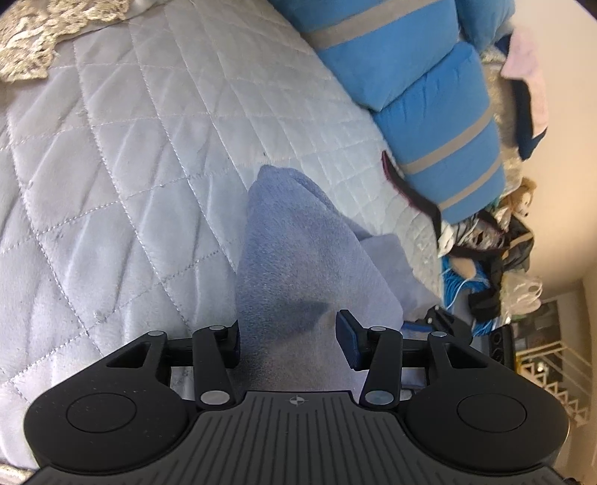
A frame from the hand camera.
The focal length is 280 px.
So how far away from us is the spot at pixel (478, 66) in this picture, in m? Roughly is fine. Around 0.43m.
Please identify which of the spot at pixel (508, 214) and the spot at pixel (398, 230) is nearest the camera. It's the spot at pixel (398, 230).
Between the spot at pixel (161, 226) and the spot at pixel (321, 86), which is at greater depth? The more distant is the spot at pixel (321, 86).
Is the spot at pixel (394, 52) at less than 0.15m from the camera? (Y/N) N
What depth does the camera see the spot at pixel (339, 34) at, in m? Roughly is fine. I'd say 0.34m.
